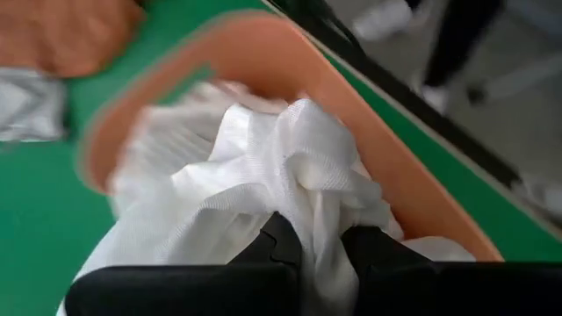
Q1. Tell me the distance between the camera and point (151,131). (in metres)
A1. I'd estimate 0.223 meters.

Q2. Checking: how far is the white towel near (290,167) from point (109,104)? (in metres)
A2. Around 0.348 meters, point to point.

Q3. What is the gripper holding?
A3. The gripper is holding a crumpled white cloth.

Q4. Which one is less deep in the scene, point (45,203) or point (324,291)?
A4. The closer one is point (324,291).

Q5. Compare point (449,269) with the white towel near (290,167): which one is closer to the camera?
A5. Point (449,269) is closer to the camera.

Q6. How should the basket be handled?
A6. Avoid pushing against its sides so that it doesn't slide or tip over.

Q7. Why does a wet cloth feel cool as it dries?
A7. Evaporating water takes heat away from the cloth and the skin touching it.

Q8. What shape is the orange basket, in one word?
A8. Rectangular

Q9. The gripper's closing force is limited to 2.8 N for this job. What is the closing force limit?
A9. The closing force is limited to 2.8 N.

